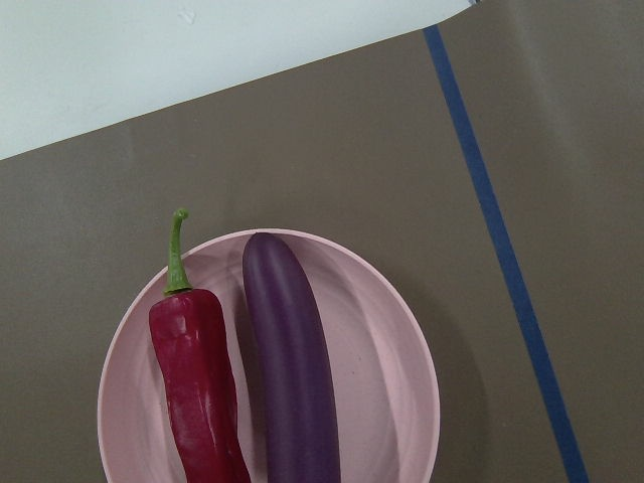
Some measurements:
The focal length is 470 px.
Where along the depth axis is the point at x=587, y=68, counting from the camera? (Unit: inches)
11.7
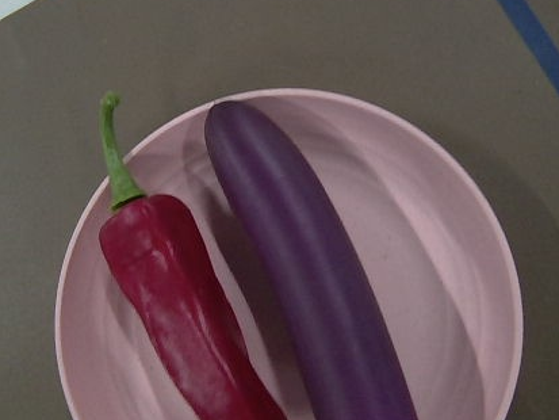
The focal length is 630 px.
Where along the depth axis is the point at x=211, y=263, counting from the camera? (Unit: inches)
11.1
